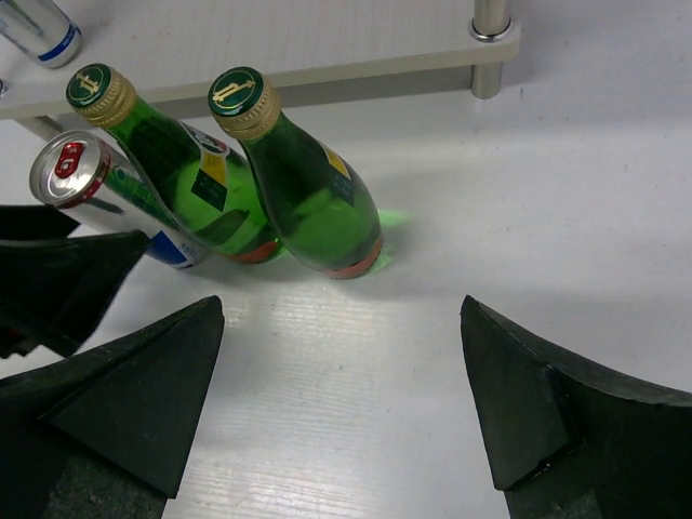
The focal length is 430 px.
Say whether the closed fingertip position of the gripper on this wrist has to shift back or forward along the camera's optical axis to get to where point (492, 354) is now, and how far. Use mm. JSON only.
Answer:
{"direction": "back", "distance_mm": 36}

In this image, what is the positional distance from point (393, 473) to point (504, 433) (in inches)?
8.20

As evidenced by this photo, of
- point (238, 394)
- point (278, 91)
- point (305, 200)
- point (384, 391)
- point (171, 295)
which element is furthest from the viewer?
point (278, 91)

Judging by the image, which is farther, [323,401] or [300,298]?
[300,298]

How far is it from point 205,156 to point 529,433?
0.752ft

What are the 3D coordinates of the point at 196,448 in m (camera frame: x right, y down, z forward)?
(-0.120, 0.145, 0.321)

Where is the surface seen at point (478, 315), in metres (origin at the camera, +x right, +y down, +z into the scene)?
(0.037, 0.017, 0.127)

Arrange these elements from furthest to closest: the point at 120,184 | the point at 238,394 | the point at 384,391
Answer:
the point at 238,394 > the point at 384,391 > the point at 120,184

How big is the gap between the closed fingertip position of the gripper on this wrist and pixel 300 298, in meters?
0.195

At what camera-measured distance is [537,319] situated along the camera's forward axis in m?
0.295

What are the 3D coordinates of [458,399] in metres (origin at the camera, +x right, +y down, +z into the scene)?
(0.071, 0.097, 0.291)

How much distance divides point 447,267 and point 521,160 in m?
0.105

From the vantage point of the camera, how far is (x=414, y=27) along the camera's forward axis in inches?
12.52

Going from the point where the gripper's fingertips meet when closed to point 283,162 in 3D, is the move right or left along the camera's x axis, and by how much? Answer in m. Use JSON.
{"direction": "left", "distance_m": 0.028}

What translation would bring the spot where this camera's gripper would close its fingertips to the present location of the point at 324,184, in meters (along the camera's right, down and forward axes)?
(-0.010, -0.057, 0.076)

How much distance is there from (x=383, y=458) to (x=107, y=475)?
23.7 centimetres

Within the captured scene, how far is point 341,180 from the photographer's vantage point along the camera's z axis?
0.237 meters

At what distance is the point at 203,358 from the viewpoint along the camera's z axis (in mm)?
132

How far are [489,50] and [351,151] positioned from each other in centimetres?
13.4

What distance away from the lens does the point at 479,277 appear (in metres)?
0.314

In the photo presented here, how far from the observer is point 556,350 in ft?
0.315

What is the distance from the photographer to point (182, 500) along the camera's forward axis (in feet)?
1.018

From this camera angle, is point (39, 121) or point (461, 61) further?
point (39, 121)

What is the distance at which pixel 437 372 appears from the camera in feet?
0.983

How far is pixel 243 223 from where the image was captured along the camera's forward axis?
0.967ft

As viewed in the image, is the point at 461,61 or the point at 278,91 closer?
the point at 461,61

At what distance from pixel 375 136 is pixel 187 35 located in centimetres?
18.9
